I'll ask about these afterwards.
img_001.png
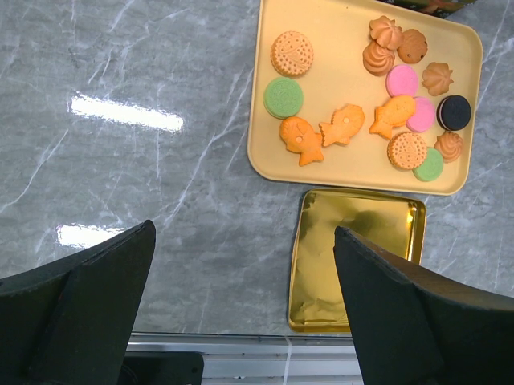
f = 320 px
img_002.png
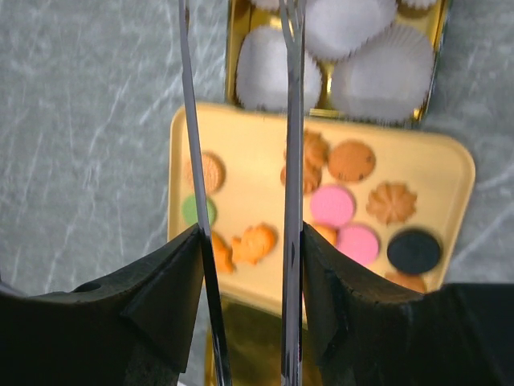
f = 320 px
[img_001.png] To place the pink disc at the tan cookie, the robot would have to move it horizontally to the left in the image.
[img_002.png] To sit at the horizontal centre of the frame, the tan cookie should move left.
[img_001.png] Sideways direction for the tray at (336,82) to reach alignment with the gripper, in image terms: left.
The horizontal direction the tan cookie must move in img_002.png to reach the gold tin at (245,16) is left.
